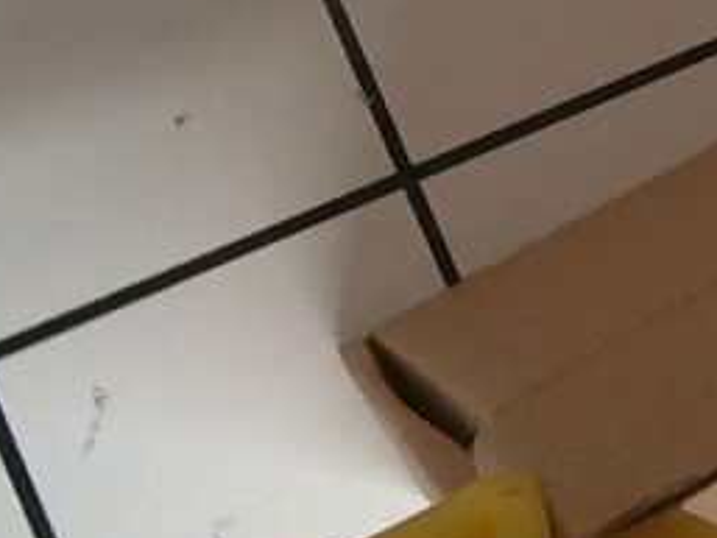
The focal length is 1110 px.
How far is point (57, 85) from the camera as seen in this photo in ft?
0.823

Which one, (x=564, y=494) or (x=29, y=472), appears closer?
(x=564, y=494)

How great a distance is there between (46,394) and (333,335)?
0.200 ft

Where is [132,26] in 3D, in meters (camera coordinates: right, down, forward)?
(-0.050, -0.054, 0.252)

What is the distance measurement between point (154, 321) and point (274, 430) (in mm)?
35

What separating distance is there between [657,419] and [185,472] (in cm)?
16.5

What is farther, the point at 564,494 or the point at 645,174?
the point at 645,174

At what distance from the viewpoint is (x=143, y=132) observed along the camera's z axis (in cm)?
25.2

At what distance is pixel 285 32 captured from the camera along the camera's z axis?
25.4 centimetres

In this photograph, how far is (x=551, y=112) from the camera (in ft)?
0.847

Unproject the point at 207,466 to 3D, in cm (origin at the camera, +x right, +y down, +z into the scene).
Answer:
(-3.1, 4.2, 25.2)

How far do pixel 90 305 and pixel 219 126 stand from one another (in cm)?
4.7

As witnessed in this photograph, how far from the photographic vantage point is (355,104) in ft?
0.837

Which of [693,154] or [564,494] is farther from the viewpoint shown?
[693,154]

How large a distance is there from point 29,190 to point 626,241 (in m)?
0.131

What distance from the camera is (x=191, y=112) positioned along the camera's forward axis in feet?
0.829

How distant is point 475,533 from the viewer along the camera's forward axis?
8.5 cm

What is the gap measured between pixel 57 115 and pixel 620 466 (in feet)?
0.609

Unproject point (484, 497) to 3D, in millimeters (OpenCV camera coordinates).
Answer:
(10, 18, 89)

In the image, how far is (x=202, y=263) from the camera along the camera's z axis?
253 millimetres

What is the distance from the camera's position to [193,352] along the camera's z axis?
25.2 cm
